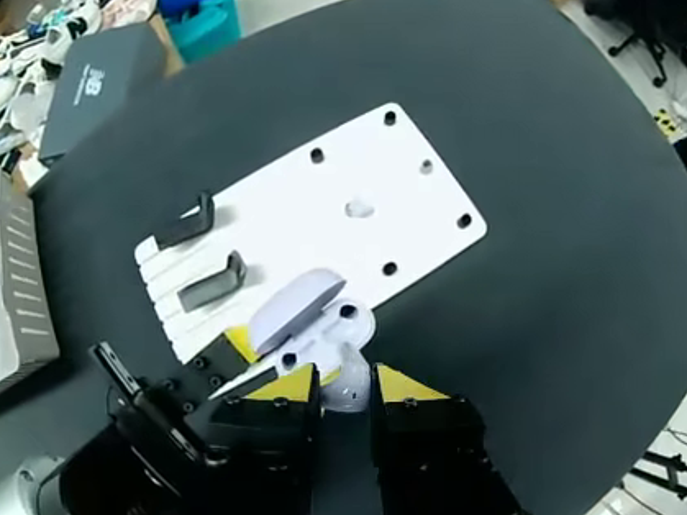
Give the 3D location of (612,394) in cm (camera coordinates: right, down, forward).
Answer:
(29.0, 15.5, 27.1)

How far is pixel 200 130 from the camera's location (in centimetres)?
32.6

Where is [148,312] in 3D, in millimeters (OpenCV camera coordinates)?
(-187, 55, 292)

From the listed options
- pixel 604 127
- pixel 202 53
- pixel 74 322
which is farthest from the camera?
pixel 202 53

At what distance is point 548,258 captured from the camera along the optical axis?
298mm

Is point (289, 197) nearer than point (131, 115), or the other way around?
point (289, 197)

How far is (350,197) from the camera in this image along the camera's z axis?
0.301 meters

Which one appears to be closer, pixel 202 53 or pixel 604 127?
pixel 604 127

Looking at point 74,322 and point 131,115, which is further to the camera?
point 131,115

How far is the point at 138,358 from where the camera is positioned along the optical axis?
28.4 cm

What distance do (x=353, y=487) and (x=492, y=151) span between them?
351 mm

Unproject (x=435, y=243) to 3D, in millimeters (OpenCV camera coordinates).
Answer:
(80, -12, 294)

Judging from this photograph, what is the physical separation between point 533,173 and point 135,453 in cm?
39.7

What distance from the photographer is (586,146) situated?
32.1cm

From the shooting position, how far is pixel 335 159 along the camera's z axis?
308mm

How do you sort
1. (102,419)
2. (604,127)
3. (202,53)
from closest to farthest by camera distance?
(102,419) → (604,127) → (202,53)

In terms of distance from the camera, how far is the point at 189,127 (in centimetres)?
32.8

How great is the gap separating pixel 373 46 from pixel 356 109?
0.314ft

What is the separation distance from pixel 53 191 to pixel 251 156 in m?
0.282

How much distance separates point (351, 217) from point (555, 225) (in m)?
0.208

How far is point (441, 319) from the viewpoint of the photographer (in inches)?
11.41

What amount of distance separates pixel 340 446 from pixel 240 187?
25.0cm

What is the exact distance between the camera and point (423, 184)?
304 mm
